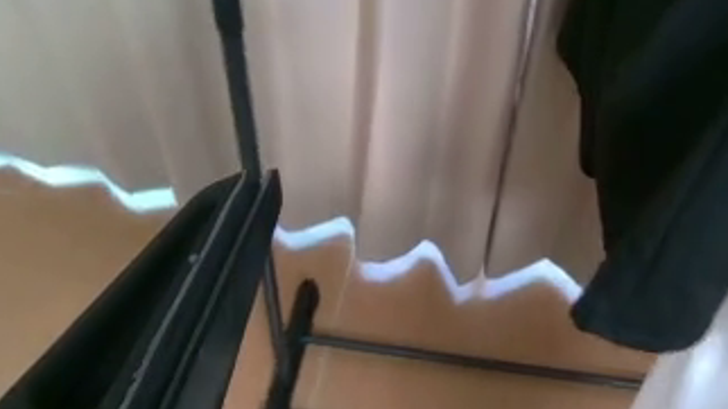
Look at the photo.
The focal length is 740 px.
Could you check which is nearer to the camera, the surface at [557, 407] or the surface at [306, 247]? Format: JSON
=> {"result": "surface at [557, 407]"}
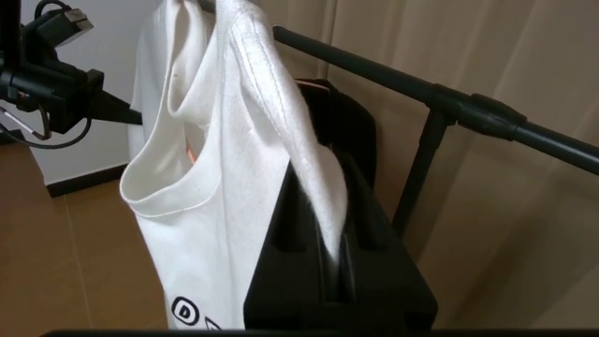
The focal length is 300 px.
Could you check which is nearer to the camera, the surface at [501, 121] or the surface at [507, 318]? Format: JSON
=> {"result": "surface at [501, 121]"}
